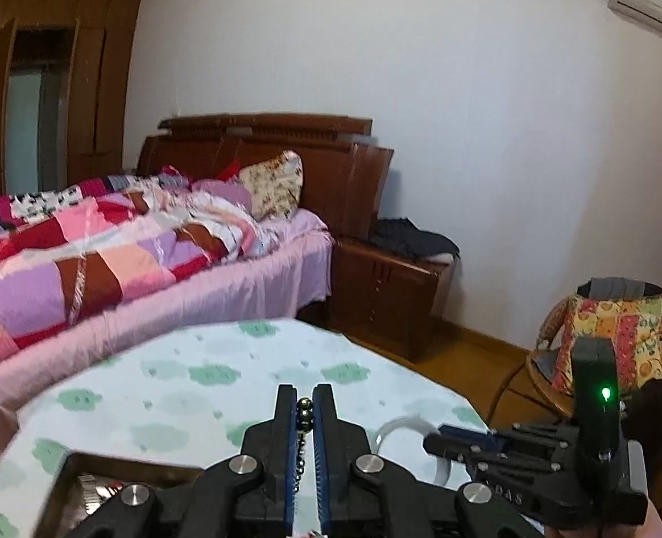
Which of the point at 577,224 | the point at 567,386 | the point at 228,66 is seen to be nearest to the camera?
the point at 567,386

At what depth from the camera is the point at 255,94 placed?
2.092m

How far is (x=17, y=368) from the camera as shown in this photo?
0.518 meters

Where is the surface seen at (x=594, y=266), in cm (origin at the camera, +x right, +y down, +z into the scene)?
(132.1, -5.2, 139.0)

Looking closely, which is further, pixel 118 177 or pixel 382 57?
pixel 118 177

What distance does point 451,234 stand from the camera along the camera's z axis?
1.741 metres

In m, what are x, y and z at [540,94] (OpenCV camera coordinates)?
(1.037, -0.875, 1.337)

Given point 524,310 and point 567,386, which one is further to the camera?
point 524,310

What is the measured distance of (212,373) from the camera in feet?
1.447

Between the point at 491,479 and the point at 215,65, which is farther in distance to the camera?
the point at 215,65

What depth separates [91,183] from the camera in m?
1.801

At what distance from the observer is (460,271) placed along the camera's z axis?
1.761m

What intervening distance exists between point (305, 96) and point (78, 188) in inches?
58.40

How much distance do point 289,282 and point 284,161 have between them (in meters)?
0.710

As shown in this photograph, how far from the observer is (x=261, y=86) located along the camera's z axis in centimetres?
205.6

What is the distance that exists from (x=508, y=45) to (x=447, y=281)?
1282mm

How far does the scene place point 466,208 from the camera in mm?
1668

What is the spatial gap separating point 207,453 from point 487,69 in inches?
74.40

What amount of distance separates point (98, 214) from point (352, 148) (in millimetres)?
1220

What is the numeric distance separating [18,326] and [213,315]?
602mm

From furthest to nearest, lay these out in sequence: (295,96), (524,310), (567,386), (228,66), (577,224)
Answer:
(228,66)
(295,96)
(524,310)
(577,224)
(567,386)

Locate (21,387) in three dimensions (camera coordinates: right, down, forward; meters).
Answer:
(-0.677, 0.242, 0.510)

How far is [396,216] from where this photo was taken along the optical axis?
6.126 ft
